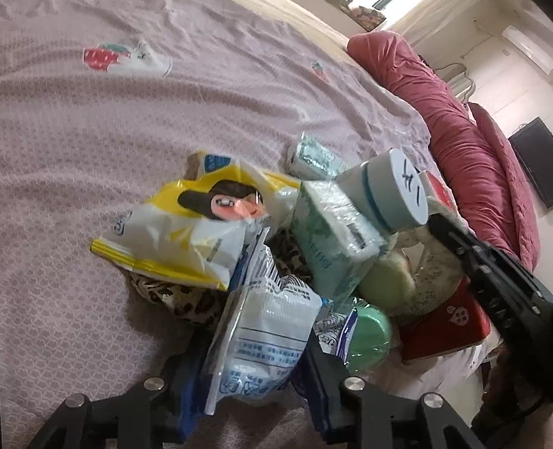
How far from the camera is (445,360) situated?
279 millimetres

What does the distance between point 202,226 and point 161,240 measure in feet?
0.063

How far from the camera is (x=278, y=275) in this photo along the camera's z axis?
10.8 cm

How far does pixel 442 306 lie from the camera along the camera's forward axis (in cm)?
20.5

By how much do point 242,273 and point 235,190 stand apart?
0.059m

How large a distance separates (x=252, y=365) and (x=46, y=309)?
0.093 meters

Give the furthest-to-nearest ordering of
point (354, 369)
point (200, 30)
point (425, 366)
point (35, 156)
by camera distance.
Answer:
point (200, 30)
point (425, 366)
point (354, 369)
point (35, 156)

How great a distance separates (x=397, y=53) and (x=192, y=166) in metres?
1.226

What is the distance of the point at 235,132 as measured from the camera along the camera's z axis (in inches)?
8.64

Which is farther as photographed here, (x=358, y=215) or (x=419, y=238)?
(x=419, y=238)

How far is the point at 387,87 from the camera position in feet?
3.350

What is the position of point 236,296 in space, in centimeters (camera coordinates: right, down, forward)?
(-1.4, 2.6, 9.4)

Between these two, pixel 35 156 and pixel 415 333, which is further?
pixel 415 333

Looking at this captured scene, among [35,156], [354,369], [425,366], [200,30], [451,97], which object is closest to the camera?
[35,156]

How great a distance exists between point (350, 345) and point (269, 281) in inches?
3.66

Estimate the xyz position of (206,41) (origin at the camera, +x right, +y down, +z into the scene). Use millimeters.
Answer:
(-89, -261, 307)

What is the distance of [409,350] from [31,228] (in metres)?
0.307

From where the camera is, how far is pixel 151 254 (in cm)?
11.1

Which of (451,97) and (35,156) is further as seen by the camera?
(451,97)

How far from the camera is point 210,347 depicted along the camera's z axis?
0.089m

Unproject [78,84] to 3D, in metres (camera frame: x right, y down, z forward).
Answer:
(-0.137, -0.107, 0.137)

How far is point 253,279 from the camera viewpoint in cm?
9.7

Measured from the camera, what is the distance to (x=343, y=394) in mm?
68
